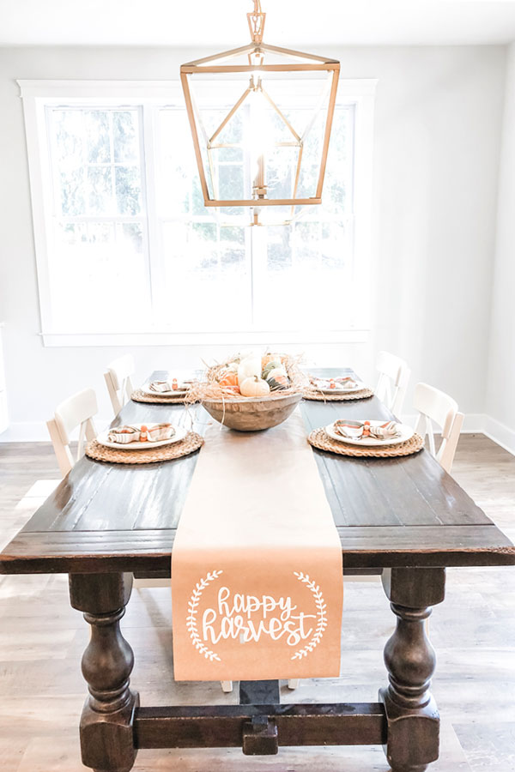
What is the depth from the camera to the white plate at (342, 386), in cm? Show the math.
Opposite edges: (314, 386), (365, 385)
Real size across the view ≈ 21.4 cm
Size in pixels = √((365 - 314)² + (386 - 385)²) = 51 px
Focal length ≈ 600 px
Depth = focal length · real size / size in pixels = 600 · 21.4 / 51 = 251.8 cm
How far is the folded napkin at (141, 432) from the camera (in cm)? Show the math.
Opposite edges: (107, 437), (175, 431)
Real size across the view ≈ 21.1 cm
Size in pixels = √((175 - 107)² + (437 - 431)²) = 68 px
Depth = focal length · real size / size in pixels = 600 · 21.1 / 68 = 186.2 cm
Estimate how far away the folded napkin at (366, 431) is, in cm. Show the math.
Opposite edges: (333, 429), (398, 430)
Real size across the view ≈ 20.2 cm
Size in pixels = √((398 - 333)² + (430 - 429)²) = 65 px
Depth = focal length · real size / size in pixels = 600 · 20.2 / 65 = 186.5 cm
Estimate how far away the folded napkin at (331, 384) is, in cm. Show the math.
Opposite edges: (310, 384), (358, 383)
Real size across the view ≈ 20.9 cm
Size in pixels = √((358 - 310)² + (384 - 383)²) = 48 px
Depth = focal length · real size / size in pixels = 600 · 20.9 / 48 = 261.2 cm
